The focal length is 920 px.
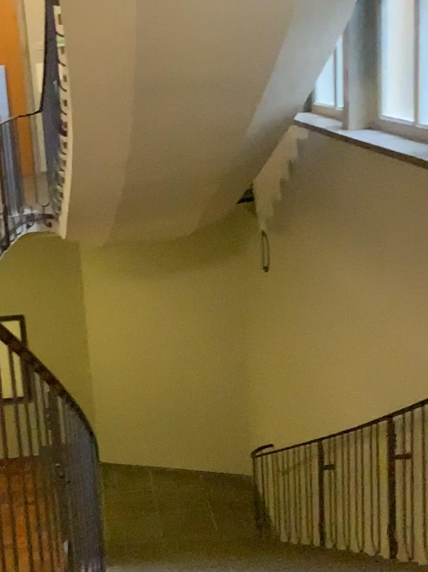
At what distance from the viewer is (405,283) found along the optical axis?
4840mm

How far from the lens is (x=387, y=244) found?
4.95 m

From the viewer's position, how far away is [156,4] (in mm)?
4373

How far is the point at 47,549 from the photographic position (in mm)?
2949

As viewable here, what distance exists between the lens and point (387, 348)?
16.6 ft

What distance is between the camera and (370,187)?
198 inches

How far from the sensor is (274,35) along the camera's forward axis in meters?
4.82

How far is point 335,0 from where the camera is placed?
186 inches

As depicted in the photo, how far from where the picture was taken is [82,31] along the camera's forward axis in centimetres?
448
